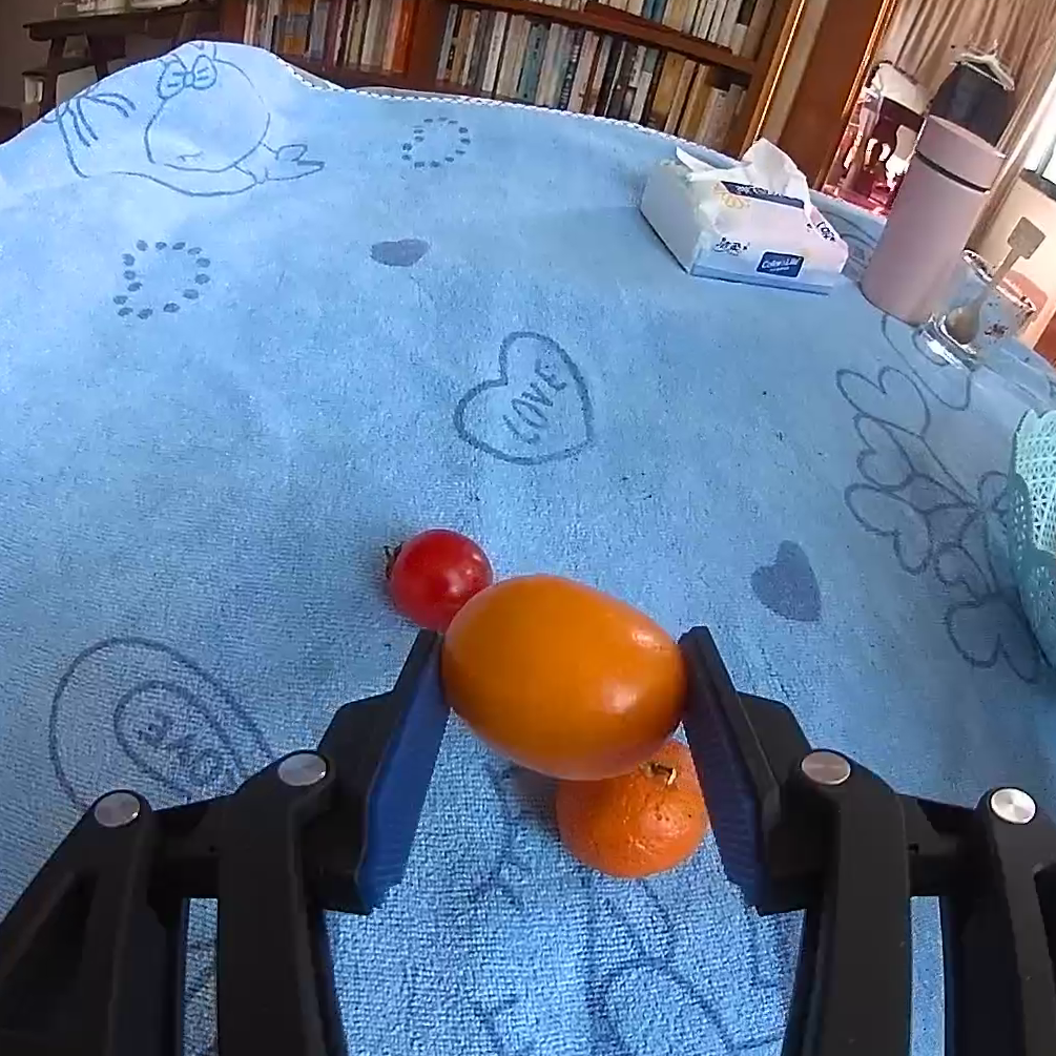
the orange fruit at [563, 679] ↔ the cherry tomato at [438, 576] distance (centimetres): 8.5
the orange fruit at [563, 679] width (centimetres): 4.3
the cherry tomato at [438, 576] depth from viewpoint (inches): 6.9
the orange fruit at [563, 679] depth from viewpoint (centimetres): 9.8
